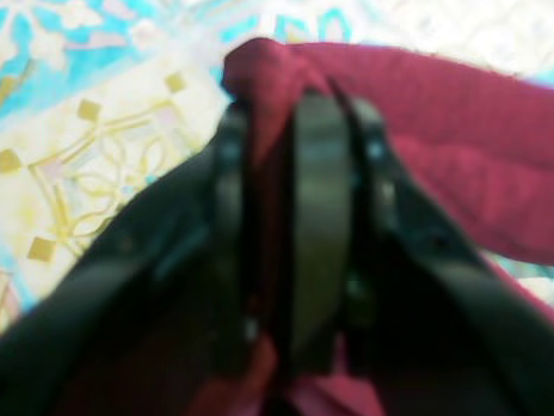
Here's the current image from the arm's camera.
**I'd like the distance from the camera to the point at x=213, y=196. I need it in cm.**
Roughly 9.5 centimeters from the viewpoint.

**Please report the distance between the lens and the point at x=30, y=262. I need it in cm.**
Estimated at 21.1 centimeters.

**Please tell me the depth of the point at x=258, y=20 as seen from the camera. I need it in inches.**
I'd say 10.3 inches.

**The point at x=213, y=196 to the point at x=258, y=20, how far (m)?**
Roughly 0.182 meters in a straight line.

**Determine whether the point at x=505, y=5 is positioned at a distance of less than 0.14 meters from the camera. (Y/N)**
N.

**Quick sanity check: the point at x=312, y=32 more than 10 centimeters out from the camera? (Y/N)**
Y.

